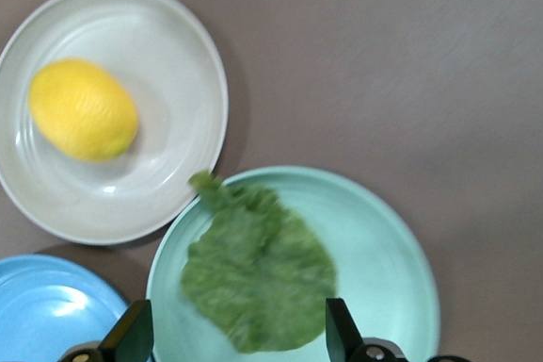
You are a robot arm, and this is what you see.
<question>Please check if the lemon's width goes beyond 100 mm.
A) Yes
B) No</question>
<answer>B</answer>
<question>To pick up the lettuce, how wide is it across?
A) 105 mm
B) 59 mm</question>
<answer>A</answer>
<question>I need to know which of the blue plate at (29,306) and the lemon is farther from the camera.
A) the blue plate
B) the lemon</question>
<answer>A</answer>
